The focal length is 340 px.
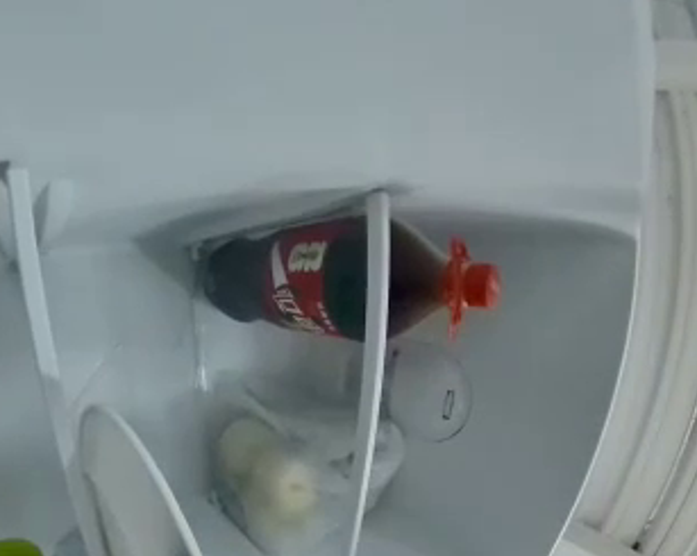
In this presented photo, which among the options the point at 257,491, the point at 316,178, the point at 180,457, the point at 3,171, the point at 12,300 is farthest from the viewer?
the point at 180,457

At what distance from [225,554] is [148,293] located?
0.35 metres

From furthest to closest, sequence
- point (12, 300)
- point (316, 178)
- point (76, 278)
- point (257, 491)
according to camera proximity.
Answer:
point (257, 491) → point (76, 278) → point (12, 300) → point (316, 178)

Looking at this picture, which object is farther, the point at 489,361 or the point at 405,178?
the point at 489,361

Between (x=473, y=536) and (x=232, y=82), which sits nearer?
(x=232, y=82)

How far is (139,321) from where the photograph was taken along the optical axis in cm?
35.2

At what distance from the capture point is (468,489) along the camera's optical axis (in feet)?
1.28

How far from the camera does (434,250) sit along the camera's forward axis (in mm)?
265

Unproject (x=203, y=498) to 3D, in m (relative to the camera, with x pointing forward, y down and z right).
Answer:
(0.402, 0.323, -0.197)

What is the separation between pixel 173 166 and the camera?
0.14 metres

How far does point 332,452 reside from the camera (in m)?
0.39

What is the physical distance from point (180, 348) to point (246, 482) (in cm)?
19.5

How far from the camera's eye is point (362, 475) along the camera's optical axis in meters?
0.23

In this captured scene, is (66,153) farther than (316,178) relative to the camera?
No

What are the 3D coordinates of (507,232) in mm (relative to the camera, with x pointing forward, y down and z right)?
(382, -51, 164)

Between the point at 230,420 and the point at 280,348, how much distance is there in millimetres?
135

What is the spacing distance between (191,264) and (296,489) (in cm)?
30.1

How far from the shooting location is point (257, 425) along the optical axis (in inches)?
15.14

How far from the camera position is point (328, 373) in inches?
19.92

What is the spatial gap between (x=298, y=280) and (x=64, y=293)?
25.3 centimetres

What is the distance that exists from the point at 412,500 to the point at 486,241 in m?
0.34

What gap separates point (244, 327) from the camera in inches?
18.02

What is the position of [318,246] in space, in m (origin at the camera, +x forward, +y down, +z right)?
(0.276, -0.025, -0.022)
